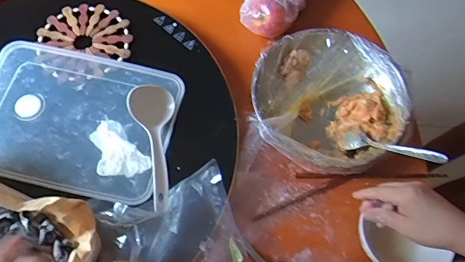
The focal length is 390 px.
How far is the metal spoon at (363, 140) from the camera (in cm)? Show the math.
Opposite edges: (339, 141), (448, 157)
Physical size across the line of sight ~ 17.4 cm
Size in the image = sqrt((448 - 339)**2 + (157 - 141)**2) = 110 px
Depth = focal length * physical size / size in the image = 390 * 17.4 / 110 = 61.7 cm
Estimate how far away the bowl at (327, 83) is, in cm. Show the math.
Opposite edges: (252, 101), (411, 101)
Physical size across the line of sight ~ 27.7 cm
Size in the image = 411 - 252 = 159 px
Depth = focal length * physical size / size in the image = 390 * 27.7 / 159 = 67.9 cm
